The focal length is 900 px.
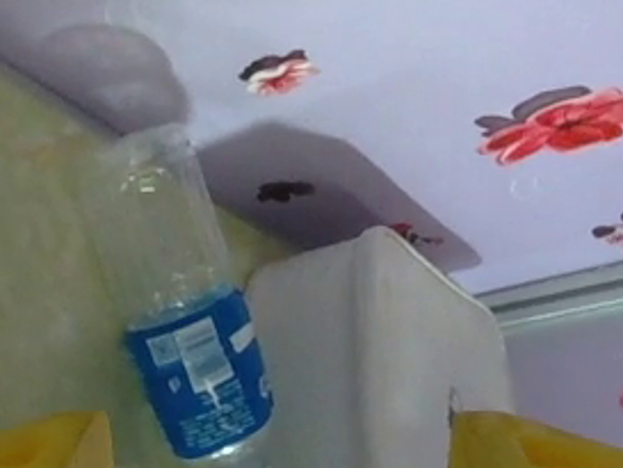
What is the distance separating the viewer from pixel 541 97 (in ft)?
1.809

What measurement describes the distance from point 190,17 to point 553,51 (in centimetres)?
20.7

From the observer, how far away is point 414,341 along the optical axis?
590 mm

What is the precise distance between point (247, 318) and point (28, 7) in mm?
195

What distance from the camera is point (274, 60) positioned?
1.617 feet

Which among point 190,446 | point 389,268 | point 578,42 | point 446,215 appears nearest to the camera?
point 190,446

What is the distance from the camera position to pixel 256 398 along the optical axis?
469 millimetres

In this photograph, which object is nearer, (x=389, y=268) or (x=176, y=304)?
(x=176, y=304)

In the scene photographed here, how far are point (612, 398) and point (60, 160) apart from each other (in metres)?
0.555

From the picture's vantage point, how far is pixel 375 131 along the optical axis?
1.883 ft

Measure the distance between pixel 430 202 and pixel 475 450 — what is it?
0.592m

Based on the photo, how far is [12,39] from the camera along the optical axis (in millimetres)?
454

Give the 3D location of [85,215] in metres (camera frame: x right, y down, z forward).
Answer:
(-0.118, -0.010, 0.466)

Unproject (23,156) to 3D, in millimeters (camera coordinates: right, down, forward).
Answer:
(-144, -39, 443)

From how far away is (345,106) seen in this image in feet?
1.778

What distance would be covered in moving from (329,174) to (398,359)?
13.9cm

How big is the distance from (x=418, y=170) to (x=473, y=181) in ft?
0.161

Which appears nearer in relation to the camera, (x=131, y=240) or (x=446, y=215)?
(x=131, y=240)

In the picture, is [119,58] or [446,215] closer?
[119,58]

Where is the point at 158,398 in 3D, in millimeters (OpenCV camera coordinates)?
(-77, 82, 463)

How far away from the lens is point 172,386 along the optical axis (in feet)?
1.493

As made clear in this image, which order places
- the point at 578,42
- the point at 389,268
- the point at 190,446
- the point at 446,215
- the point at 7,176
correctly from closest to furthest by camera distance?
the point at 7,176 < the point at 190,446 < the point at 578,42 < the point at 389,268 < the point at 446,215

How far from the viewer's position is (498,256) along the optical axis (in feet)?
2.563
